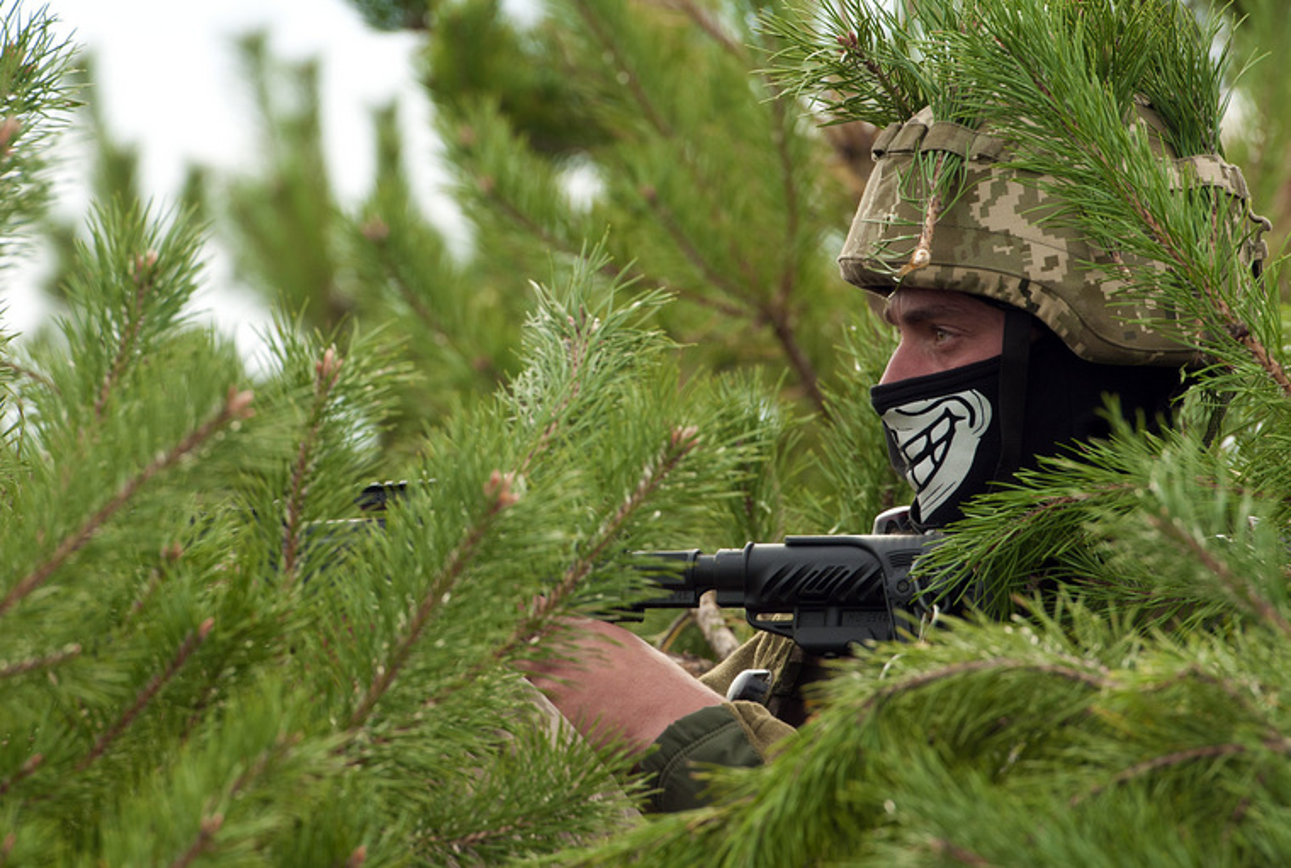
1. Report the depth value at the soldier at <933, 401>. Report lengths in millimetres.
1417 millimetres.
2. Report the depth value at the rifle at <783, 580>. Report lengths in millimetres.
1332 millimetres.
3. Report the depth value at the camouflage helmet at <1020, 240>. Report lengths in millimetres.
1391 millimetres.
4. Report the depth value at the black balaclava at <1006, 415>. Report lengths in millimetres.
1412 millimetres.
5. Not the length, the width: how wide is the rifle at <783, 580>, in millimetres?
64 millimetres.
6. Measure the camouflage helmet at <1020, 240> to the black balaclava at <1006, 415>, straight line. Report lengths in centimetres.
12.8 centimetres.
